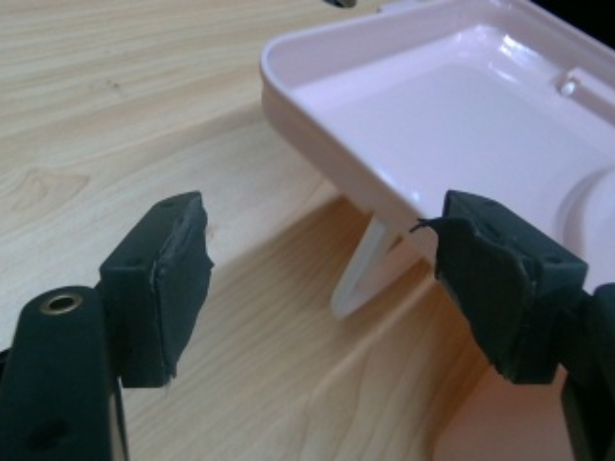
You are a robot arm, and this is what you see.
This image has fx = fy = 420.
Prompt: distance from camera to the point at (508, 43)? Round it. Use a full sentence.
Response: The estimated depth of the point at (508, 43) from the camera is 28 centimeters.

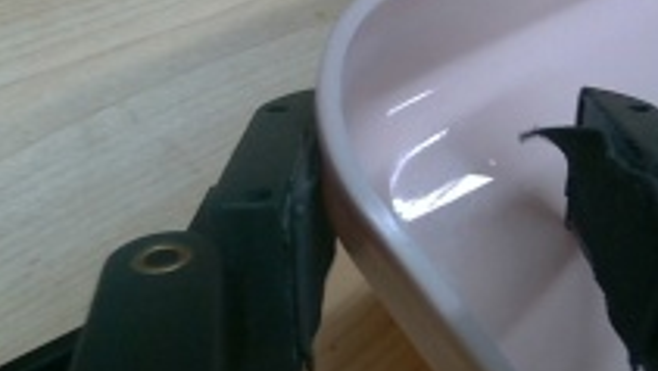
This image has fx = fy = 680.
Prompt: distance from camera to the point at (506, 107)? Round it. Use a full sentence.
Response: The estimated depth of the point at (506, 107) from the camera is 16 centimeters.

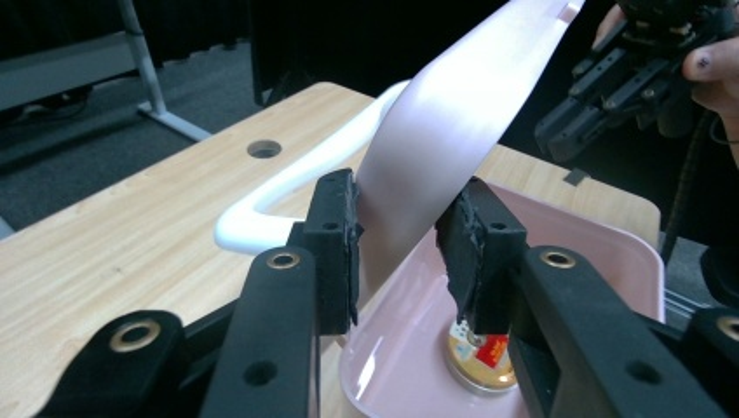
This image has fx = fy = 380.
Prompt: distance from camera to the point at (534, 370)? Round it. Use a full sentence.
Response: The estimated depth of the point at (534, 370) from the camera is 7 centimeters.

